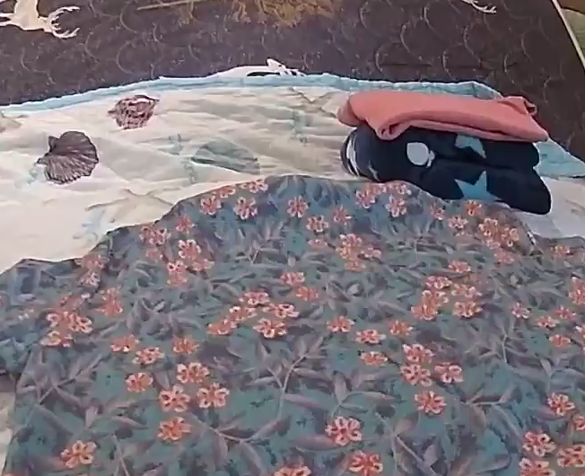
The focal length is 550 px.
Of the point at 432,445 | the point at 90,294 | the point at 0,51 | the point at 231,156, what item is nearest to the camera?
the point at 432,445

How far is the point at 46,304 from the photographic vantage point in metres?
0.374

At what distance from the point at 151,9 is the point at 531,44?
2.892ft

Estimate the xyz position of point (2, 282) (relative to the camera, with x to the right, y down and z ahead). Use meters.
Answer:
(-0.226, 0.028, 0.390)

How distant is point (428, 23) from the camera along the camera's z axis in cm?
118.9

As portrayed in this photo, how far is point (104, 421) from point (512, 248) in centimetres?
36.7

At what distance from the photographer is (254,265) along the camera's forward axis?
43.7cm

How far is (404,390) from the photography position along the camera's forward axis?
0.293 metres

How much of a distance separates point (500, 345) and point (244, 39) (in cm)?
97.0

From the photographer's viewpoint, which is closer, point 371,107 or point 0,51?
point 371,107

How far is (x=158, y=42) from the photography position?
3.682 feet

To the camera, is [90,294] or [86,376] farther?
[90,294]

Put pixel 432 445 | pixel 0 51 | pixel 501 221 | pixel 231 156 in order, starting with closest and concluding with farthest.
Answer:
pixel 432 445 → pixel 501 221 → pixel 231 156 → pixel 0 51

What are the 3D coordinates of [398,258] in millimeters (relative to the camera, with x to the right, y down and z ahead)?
(88, 15, 451)

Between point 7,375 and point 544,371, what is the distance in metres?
0.342

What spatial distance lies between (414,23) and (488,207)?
32.48 inches

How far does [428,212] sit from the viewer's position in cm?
51.7

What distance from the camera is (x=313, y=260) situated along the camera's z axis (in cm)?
44.3

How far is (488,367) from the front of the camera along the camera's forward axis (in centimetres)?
31.1

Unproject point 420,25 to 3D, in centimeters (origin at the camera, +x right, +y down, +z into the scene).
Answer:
(30.0, -49.3, 118.4)

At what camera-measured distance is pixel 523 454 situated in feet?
0.823

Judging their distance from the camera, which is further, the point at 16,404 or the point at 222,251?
the point at 222,251

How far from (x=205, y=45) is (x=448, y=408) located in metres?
1.014
